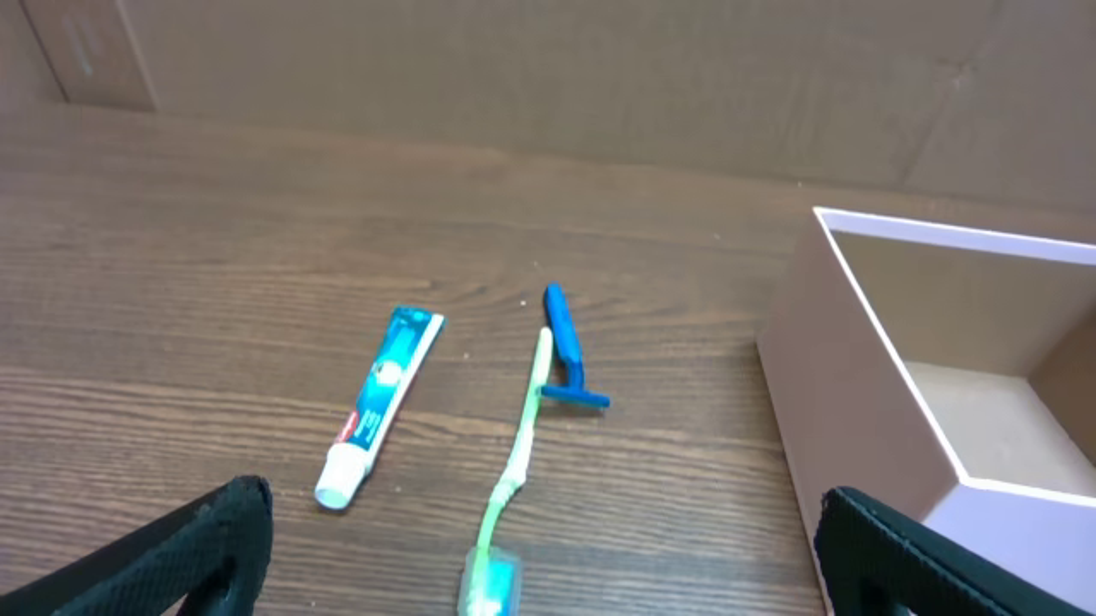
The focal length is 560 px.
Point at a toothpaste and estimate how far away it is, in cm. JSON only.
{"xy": [413, 325], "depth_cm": 34.5}
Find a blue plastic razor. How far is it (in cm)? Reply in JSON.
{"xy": [572, 392], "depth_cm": 31.6}
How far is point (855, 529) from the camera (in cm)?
8.4
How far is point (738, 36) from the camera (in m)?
0.52
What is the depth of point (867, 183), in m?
0.61
